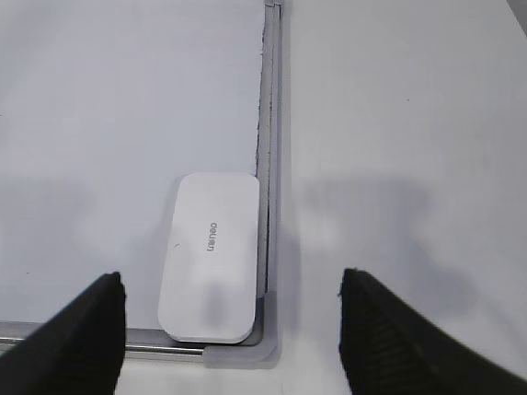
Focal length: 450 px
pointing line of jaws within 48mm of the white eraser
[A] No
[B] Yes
A
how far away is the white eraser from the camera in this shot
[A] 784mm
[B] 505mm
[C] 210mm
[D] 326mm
D
